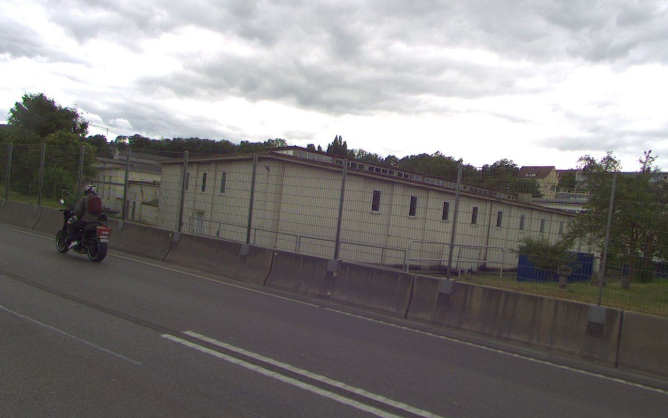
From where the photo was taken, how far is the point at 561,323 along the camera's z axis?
7.36 metres

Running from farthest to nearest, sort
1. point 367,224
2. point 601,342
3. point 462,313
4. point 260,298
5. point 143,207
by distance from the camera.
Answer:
point 143,207, point 367,224, point 260,298, point 462,313, point 601,342

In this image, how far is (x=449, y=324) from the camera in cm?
818

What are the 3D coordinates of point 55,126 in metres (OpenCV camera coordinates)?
(-19.68, -5.57, 33.84)

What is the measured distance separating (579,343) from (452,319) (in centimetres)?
208

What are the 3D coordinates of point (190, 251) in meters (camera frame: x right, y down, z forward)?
(-3.73, 1.07, 12.16)

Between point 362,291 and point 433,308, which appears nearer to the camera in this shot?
point 433,308

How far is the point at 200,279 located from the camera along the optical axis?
10405mm

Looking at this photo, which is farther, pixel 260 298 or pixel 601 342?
pixel 260 298

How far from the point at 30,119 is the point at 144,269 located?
2846 centimetres

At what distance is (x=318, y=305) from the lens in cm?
893

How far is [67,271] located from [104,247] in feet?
4.95

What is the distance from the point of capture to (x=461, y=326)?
8.07 meters

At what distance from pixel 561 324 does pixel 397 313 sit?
287 cm

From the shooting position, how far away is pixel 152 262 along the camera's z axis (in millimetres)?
12224

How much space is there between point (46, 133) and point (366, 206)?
76.1 feet

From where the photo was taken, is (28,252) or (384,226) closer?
(28,252)

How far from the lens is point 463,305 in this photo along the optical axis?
825 cm

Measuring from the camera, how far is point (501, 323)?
7815 mm

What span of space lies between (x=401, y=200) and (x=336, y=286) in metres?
23.9

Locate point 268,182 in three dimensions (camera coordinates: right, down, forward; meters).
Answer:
(-3.74, -1.43, 26.70)

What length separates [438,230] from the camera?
35.7 m

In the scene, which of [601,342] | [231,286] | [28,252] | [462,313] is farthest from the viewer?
[28,252]
